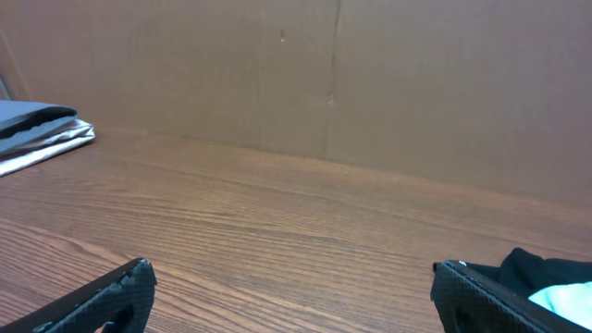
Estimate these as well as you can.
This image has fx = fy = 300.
Operator: Give the along-axis distance from the fingertip plane to the black garment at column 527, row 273.
[A] 0.19 m [B] 0.68 m [C] 1.30 m [D] 0.36 m
Robot: A
Operator: The gripper must shift which way to line up with the black garment, left or right?
[A] right [B] left
Robot: A
